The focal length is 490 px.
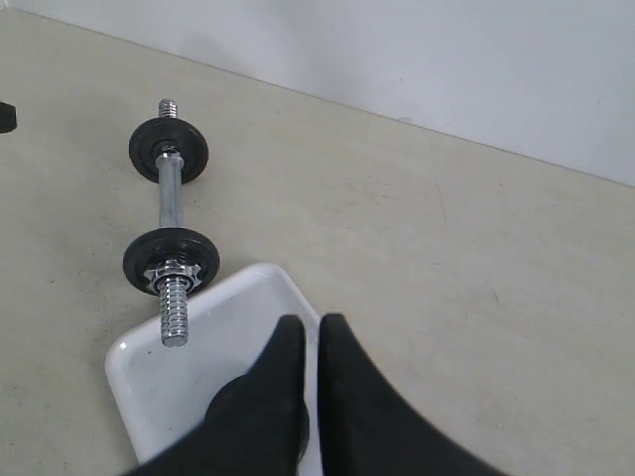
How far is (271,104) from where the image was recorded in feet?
2.414

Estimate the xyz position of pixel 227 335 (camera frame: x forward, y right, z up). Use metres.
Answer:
(0.495, -0.089, -0.119)

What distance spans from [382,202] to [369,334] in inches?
6.96

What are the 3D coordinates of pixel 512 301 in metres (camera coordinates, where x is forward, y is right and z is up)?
(0.502, 0.201, -0.086)

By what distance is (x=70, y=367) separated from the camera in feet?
1.587

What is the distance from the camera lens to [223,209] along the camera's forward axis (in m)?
0.606

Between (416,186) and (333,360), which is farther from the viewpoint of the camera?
(416,186)

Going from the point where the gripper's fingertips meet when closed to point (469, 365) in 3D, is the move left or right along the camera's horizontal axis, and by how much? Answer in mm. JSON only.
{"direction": "right", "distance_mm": 145}

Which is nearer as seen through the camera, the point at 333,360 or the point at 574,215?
the point at 333,360

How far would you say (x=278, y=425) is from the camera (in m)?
0.071

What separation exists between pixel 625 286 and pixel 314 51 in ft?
1.551

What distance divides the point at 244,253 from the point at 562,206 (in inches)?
14.76

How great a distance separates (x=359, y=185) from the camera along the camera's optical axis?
61.9 centimetres

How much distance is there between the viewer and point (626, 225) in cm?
55.7

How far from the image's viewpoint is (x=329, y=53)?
0.668m

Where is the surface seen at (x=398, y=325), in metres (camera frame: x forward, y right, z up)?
(0.492, 0.083, -0.109)

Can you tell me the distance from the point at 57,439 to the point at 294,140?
43.9 cm

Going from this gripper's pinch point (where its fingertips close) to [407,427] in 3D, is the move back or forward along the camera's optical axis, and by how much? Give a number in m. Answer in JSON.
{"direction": "back", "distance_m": 0.049}

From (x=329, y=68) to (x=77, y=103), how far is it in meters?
0.395

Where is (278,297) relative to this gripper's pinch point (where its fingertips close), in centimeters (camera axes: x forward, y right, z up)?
(40.0, -3.9, -5.3)

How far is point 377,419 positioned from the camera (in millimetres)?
73

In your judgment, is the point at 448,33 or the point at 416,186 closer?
the point at 448,33

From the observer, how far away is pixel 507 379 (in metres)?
0.452

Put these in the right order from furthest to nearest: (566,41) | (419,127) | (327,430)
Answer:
1. (419,127)
2. (566,41)
3. (327,430)

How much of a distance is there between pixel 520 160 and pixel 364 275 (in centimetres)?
26.9

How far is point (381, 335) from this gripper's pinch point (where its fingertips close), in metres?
0.382

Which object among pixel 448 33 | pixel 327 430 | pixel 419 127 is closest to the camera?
pixel 327 430
